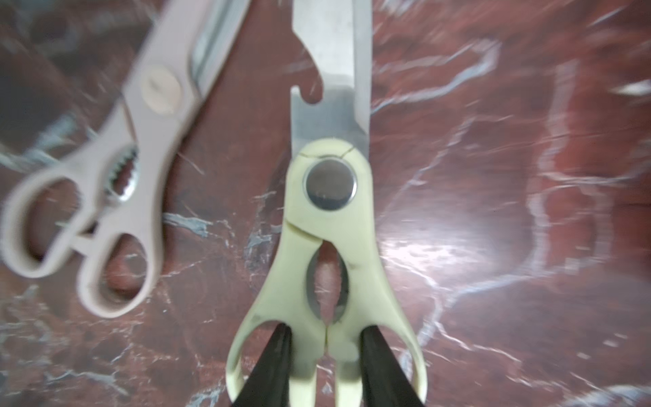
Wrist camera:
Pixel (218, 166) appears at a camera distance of eleven centimetres.
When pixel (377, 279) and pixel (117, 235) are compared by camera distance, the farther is pixel (117, 235).
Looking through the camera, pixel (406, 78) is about ten centimetres away.
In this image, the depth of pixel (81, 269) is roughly thirteen centimetres.
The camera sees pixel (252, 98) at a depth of ten centimetres.
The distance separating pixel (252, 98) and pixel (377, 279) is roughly nine centimetres.
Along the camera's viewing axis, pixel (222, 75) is ten centimetres out.
